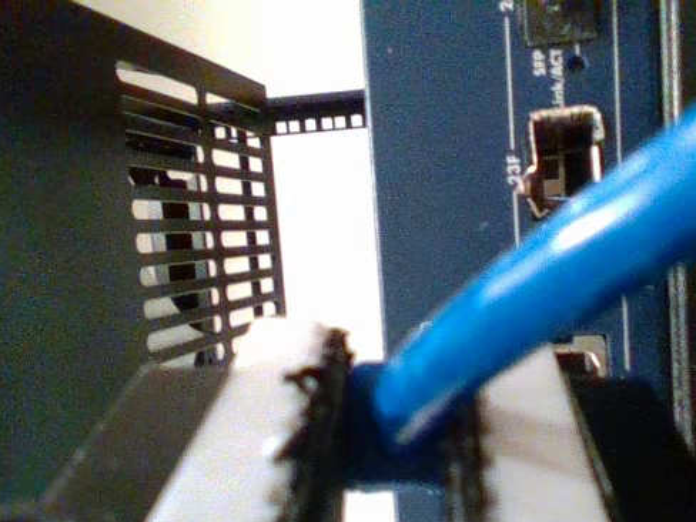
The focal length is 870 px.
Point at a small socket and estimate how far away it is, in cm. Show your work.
Position in the image: (565, 156)
Edge pixels: (531, 159), (602, 164)
Size in the image = sqrt((602 - 531)^2 + (164 - 159)^2) = 71 px
True size: about 1.0 cm
Depth = focal length * true size / size in the image = 870 * 1.0 / 71 = 12.3 cm
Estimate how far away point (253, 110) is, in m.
0.530
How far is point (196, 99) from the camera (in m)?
0.452
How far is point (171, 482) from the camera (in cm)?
7.2
